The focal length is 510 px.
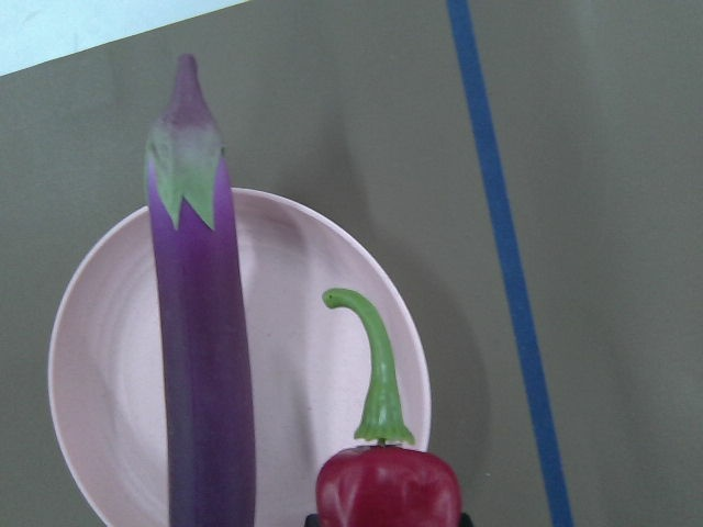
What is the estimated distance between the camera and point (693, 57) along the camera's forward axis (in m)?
0.23

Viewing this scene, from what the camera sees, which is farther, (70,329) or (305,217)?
(70,329)

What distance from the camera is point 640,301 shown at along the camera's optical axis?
0.24 meters

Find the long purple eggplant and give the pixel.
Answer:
(203, 363)

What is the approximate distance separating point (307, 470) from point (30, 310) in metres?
0.19

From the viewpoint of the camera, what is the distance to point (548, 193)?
0.800 feet

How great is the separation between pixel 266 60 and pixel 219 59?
0.087 ft

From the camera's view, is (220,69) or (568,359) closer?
(568,359)

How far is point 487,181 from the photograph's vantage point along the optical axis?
9.93 inches

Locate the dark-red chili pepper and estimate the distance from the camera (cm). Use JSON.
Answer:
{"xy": [386, 490], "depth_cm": 15.3}

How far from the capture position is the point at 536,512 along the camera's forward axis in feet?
0.82

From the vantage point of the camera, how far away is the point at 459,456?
0.835ft

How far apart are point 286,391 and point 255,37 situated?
0.614ft

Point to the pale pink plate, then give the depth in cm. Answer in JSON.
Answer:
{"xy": [319, 363], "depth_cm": 26.5}

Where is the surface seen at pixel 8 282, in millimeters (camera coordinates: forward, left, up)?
(302, 204, -10)

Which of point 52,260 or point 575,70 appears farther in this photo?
point 52,260

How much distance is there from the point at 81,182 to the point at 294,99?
0.435ft

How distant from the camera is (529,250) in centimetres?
24.6

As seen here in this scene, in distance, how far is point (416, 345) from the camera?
23.4cm

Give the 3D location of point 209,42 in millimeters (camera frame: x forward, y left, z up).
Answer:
(273, 76, 120)
